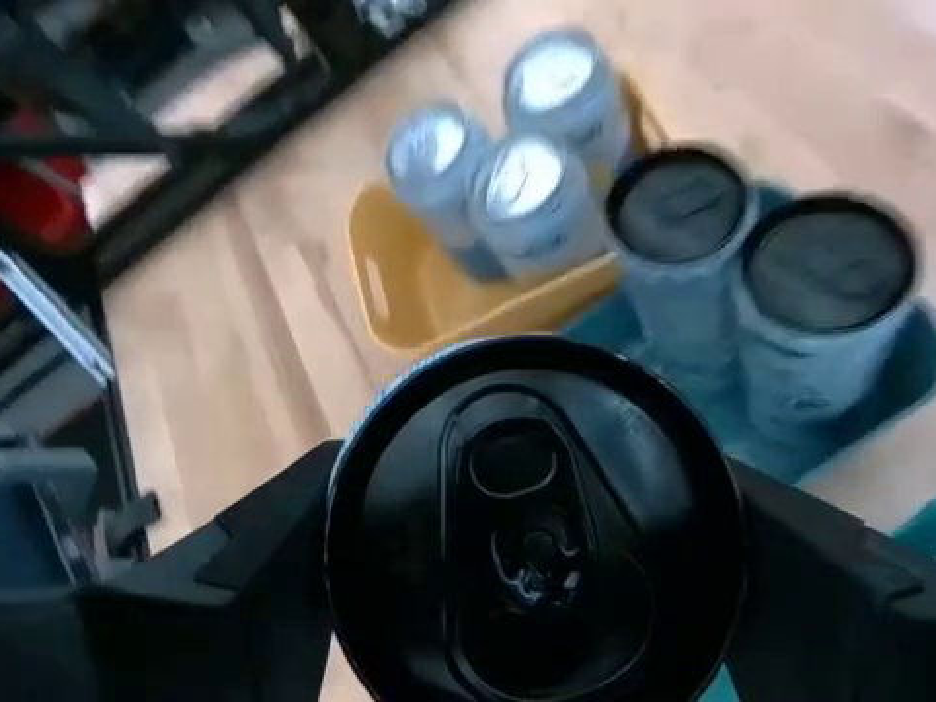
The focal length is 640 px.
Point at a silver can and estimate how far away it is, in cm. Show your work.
Location: (439, 143)
Edge pixels: (433, 105), (450, 256)
Span in pixels = √((450 - 433)² + (256 - 105)²) = 152 px
Physical span ≈ 9.1 cm
Depth = focal length · physical span / span in pixels = 640 · 9.1 / 152 = 38.3 cm
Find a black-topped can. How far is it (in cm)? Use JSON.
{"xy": [833, 260], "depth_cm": 21.3}
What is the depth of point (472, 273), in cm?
44.6
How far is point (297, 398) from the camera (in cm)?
50.3
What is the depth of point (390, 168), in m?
0.376
